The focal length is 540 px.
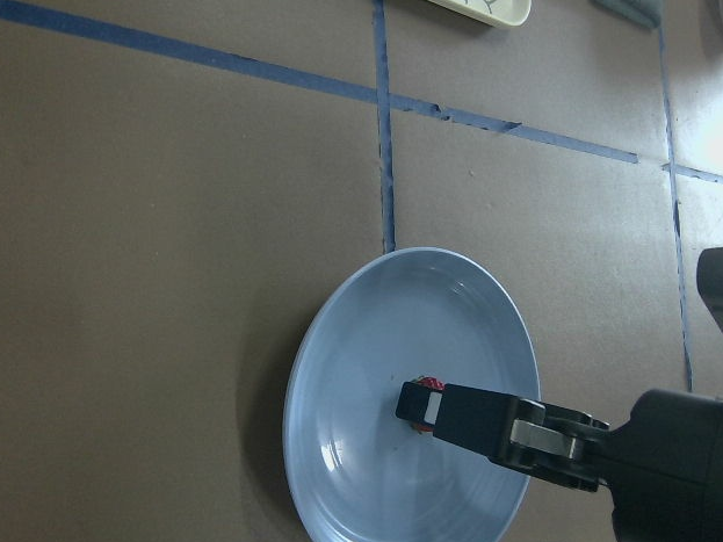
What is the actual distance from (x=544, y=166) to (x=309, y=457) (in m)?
0.310

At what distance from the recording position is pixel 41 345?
23.4cm

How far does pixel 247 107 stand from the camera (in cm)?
30.0

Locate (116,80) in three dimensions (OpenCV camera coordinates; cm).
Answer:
(-11.8, -9.2, 26.0)

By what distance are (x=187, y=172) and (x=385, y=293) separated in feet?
0.445

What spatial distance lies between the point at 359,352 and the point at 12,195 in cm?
19.3

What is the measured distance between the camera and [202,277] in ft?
0.911

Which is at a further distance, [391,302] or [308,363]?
[391,302]

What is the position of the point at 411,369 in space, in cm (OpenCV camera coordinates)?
(3.2, 6.4, 34.8)

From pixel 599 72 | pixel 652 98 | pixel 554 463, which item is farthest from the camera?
pixel 652 98

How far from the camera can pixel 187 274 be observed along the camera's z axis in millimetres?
274

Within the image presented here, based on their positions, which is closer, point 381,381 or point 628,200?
point 381,381

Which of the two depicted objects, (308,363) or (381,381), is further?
(381,381)

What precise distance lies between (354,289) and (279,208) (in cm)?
6.3

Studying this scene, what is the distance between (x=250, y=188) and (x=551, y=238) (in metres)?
0.271

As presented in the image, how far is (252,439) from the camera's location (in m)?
0.287

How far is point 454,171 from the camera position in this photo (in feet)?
1.286

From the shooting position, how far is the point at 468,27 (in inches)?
16.27

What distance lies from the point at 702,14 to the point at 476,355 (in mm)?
600

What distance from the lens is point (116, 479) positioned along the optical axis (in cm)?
24.7

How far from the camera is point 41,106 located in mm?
241

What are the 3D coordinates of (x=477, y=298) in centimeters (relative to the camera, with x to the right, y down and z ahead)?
(8.1, 1.9, 37.7)

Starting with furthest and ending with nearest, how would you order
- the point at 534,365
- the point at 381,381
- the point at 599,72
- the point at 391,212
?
the point at 599,72, the point at 534,365, the point at 391,212, the point at 381,381
